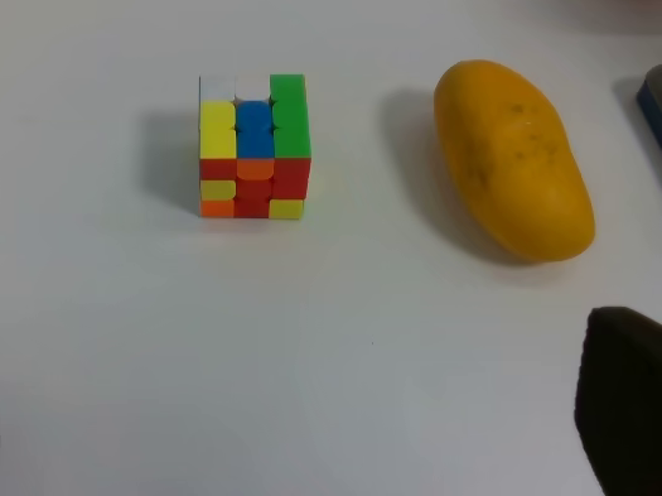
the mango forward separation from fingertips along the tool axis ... 19cm
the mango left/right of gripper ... right
